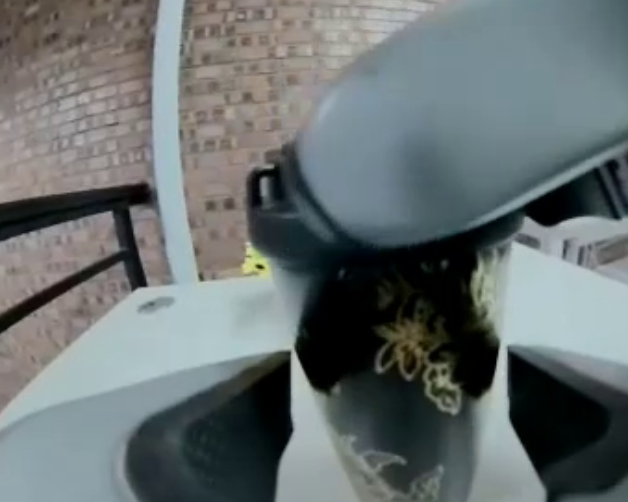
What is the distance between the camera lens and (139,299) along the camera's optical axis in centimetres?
50.3

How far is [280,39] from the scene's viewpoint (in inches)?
37.74

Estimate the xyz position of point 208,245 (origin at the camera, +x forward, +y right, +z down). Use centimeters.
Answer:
(119.5, -44.5, -1.8)

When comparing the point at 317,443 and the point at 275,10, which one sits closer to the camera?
the point at 317,443

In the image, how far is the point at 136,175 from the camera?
3.650 ft

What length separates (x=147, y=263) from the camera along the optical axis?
1.211 meters

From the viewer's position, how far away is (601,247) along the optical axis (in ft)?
4.039

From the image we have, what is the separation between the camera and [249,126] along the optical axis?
3.485 feet

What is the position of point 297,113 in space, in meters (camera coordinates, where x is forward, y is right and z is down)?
(1.045, -0.084, -0.540)

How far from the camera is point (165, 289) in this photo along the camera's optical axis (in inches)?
20.91

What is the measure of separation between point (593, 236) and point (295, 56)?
127.9cm

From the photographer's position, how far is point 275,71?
997 mm

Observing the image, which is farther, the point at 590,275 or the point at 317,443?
the point at 590,275

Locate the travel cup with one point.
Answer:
(406, 410)

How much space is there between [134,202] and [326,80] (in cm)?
90.0

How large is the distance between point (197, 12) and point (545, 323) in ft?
4.884

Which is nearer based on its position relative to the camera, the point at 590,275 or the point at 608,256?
the point at 590,275

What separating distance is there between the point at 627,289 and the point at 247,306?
1.854 ft
